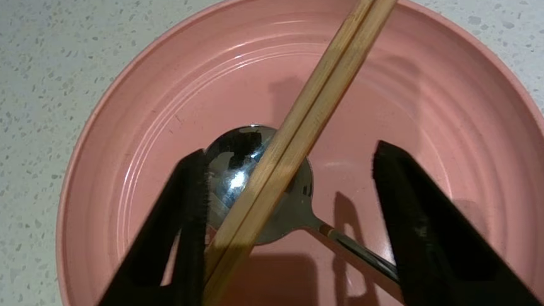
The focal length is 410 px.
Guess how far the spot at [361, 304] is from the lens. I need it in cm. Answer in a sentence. The distance from the camera to the spot at [361, 304] comes out to 15.8 cm.
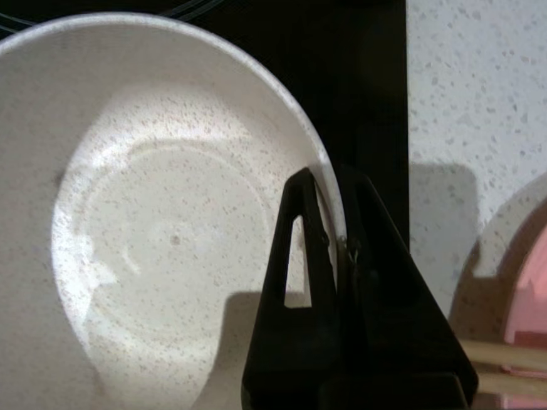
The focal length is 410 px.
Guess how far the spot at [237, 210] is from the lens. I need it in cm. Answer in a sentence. The distance from the camera to the spot at [237, 210] comes out to 16.8 cm.
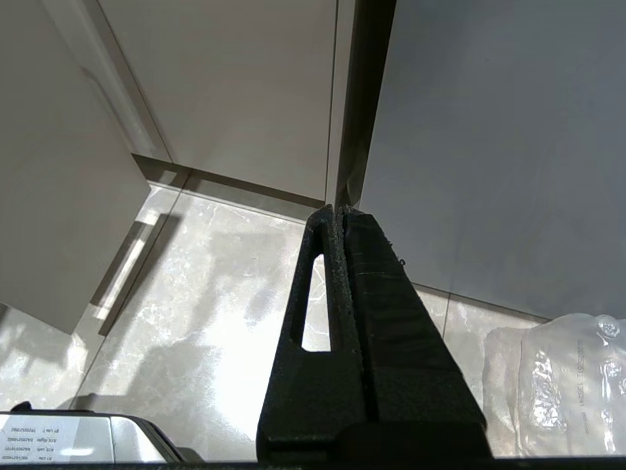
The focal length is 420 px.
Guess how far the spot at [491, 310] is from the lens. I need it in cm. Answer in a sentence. The distance from the camera to the spot at [491, 310] comes out to 78.2 cm.
